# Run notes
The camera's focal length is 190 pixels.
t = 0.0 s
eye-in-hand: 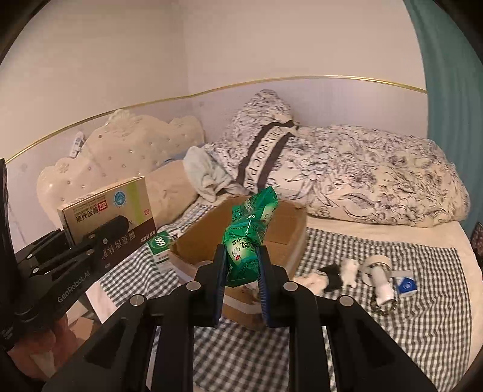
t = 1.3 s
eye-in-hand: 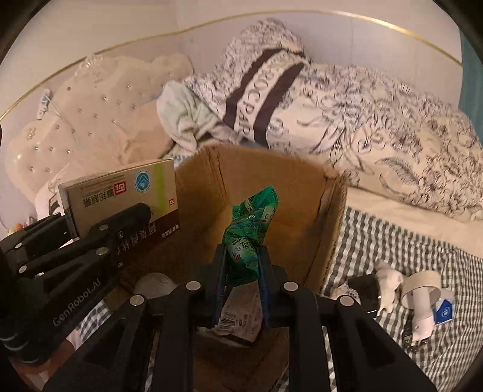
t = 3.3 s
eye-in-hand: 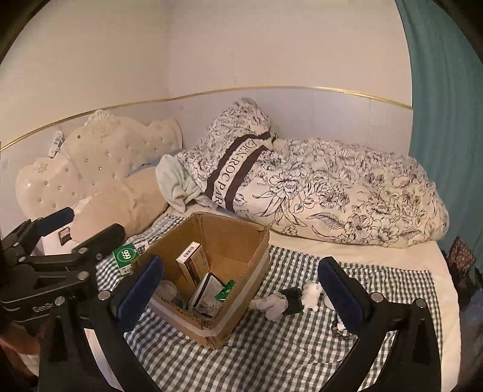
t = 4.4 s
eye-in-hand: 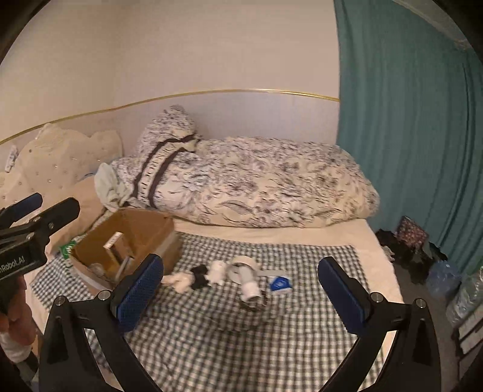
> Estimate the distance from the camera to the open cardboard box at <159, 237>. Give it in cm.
43.3 centimeters.
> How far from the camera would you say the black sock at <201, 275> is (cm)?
45.8 centimeters.
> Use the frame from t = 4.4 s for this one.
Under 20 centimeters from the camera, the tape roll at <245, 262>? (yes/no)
No.
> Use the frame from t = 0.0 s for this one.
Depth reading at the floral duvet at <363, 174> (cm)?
54.9 centimeters.
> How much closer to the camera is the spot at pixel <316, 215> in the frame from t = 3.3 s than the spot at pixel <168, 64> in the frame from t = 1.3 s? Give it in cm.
49.5 centimeters.
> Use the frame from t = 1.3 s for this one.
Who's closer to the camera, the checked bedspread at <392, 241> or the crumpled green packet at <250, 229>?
The crumpled green packet.
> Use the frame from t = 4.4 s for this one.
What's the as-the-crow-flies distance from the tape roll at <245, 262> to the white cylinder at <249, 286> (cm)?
6.3 centimeters.
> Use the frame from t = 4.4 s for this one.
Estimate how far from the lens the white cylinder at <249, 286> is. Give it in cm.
42.0 centimeters.
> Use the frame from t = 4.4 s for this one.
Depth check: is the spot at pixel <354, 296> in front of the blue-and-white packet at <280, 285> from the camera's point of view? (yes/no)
Yes.
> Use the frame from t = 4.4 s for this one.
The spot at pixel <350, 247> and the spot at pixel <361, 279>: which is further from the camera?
The spot at pixel <350, 247>.
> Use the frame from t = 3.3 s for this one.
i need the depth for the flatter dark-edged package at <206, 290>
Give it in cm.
39.0 centimeters.
